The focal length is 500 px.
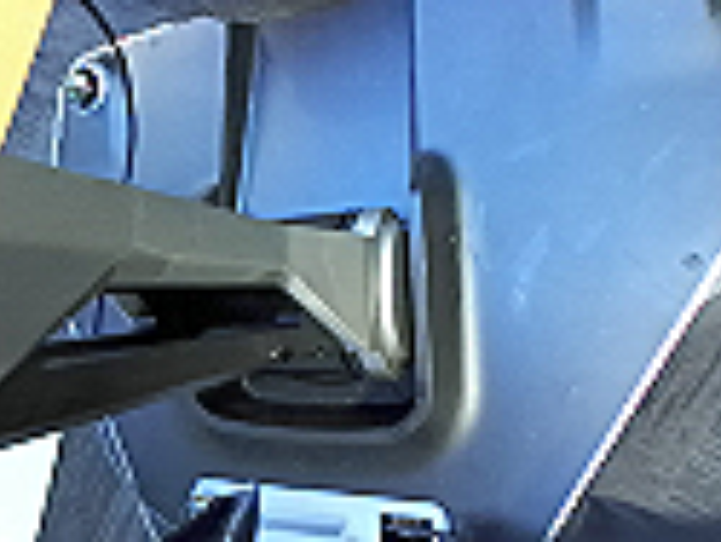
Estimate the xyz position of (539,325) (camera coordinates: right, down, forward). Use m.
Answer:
(0.132, 0.041, 0.381)

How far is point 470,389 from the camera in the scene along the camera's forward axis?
38.7 cm

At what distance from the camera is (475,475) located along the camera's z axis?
0.376 metres

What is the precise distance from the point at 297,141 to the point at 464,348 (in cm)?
24.0

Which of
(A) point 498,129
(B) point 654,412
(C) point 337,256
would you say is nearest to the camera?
(C) point 337,256

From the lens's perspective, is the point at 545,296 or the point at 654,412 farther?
the point at 654,412

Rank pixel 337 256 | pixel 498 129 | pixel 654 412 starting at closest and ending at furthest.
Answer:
pixel 337 256, pixel 498 129, pixel 654 412

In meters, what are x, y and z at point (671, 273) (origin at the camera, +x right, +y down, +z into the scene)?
(0.215, 0.002, 0.360)

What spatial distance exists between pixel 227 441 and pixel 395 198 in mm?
256

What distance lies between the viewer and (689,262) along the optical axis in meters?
0.358

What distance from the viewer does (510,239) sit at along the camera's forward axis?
393 mm

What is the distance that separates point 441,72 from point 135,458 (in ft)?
1.458

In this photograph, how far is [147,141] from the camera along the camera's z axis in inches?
19.62

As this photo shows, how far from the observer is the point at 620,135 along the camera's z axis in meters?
0.377

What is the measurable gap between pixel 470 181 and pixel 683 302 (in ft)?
0.559

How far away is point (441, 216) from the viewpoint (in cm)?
41.1

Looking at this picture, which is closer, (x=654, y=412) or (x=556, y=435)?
(x=556, y=435)

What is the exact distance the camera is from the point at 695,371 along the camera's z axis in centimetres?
59.8

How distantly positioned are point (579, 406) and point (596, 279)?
0.092 meters

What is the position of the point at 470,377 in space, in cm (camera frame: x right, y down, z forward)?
(8.3, 8.1, 38.8)

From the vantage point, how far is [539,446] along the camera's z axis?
0.367 m
